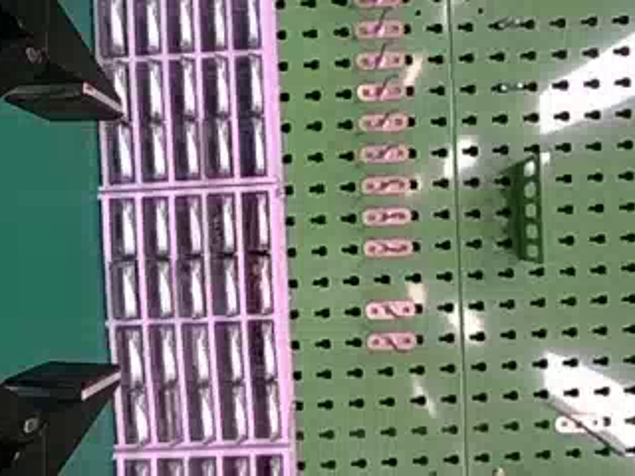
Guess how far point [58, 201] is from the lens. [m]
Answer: 0.458 metres
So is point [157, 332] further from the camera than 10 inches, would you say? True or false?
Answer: true
